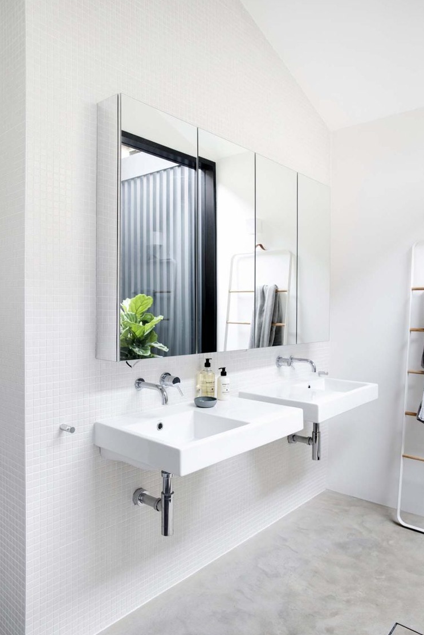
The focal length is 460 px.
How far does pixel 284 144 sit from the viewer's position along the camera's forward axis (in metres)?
2.92

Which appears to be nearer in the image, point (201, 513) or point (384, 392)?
point (201, 513)

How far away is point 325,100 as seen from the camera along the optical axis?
10.1 ft

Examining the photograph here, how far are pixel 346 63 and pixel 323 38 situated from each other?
0.75ft

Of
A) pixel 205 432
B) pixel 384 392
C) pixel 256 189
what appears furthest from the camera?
pixel 384 392

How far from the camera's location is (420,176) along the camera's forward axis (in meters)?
2.96

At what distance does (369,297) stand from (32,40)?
2.47 m

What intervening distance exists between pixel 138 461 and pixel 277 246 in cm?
152

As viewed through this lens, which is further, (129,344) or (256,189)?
(256,189)

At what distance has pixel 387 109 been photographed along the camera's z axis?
9.91 ft

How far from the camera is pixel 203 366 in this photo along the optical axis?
7.79 feet

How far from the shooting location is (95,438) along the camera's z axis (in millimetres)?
1870

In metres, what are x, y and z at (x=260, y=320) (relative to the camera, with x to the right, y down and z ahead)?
(0.27, 0.01, 2.59)

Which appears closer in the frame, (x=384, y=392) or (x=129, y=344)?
(x=129, y=344)

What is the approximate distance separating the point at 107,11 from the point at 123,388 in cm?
158

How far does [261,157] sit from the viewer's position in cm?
259

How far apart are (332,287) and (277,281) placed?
0.82m

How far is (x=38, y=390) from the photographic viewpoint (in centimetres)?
170

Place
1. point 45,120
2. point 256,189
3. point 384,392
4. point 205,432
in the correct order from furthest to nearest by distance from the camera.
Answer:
point 384,392 → point 256,189 → point 205,432 → point 45,120

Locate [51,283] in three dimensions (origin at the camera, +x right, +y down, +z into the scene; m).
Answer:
(-0.61, -0.13, 1.73)

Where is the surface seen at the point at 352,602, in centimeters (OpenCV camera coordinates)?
(65, 132, 212)

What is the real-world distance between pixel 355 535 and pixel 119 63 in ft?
9.13

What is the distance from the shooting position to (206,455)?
1.65m
